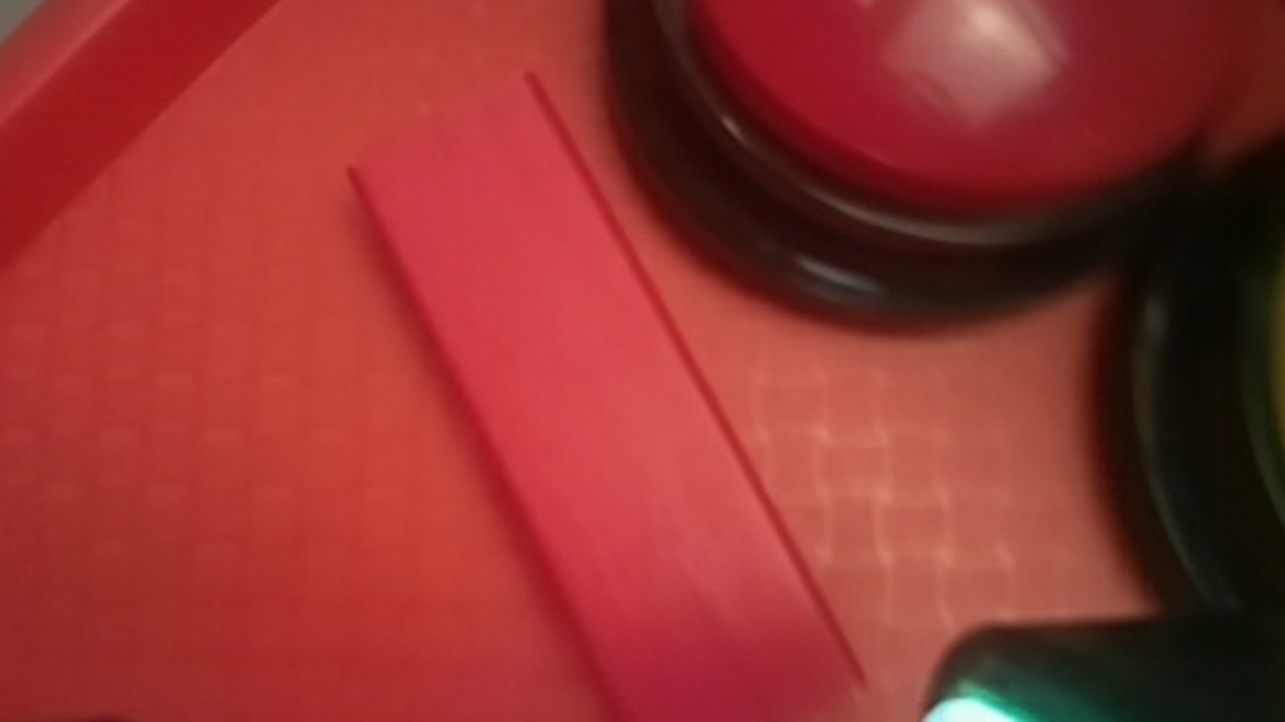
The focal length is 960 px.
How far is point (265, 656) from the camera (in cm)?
13.2
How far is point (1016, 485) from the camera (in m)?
0.128
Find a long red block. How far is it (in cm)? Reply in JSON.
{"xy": [715, 642], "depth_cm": 11.5}
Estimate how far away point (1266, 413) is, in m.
0.105
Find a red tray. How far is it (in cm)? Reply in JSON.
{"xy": [88, 430], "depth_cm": 13.9}
